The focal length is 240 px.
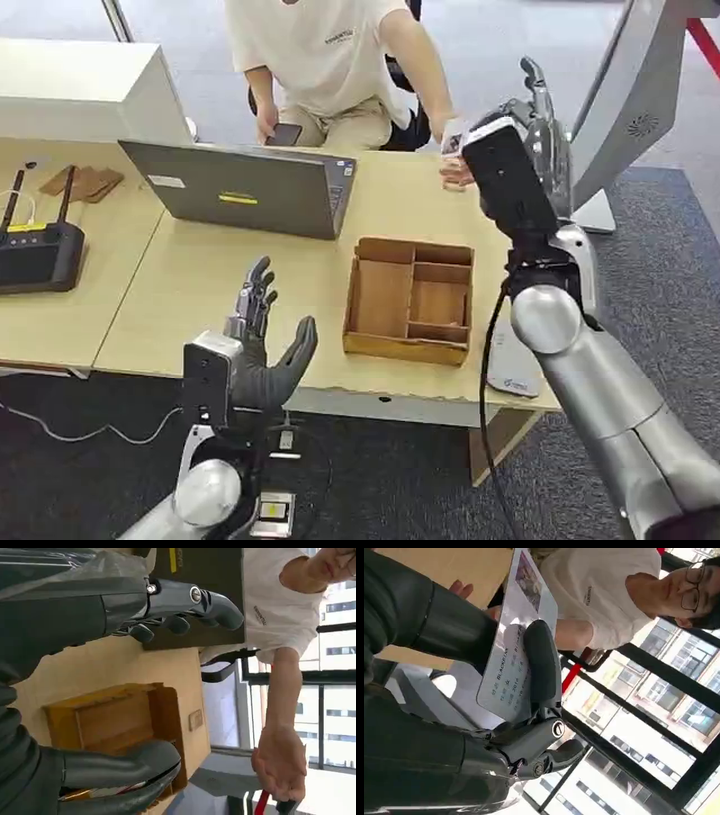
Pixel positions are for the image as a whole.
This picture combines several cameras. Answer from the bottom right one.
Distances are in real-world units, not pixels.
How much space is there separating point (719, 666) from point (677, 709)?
0.729 m

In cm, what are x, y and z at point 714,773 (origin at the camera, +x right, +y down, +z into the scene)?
(213.7, 114.1, 295.3)

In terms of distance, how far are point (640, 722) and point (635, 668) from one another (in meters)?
0.756

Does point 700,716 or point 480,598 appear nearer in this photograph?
point 480,598

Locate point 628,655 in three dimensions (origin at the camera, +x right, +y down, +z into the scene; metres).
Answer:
(1.193, -0.366, 3.331)

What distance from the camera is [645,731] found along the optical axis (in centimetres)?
326.3

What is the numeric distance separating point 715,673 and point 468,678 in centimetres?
294.3

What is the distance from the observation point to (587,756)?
11.707ft

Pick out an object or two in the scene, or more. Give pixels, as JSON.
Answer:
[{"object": "card", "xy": [518, 642]}]

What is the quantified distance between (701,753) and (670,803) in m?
0.729

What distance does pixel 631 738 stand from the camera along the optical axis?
3.310m

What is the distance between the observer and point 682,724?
122.08 inches

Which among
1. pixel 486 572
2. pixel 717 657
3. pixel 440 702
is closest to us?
pixel 486 572

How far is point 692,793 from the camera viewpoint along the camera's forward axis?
2.902 meters

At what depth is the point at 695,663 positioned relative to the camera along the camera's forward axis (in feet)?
10.092

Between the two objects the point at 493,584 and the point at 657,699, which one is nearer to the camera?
the point at 493,584

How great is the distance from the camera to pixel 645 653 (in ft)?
10.700

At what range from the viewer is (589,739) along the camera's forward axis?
338.8 cm
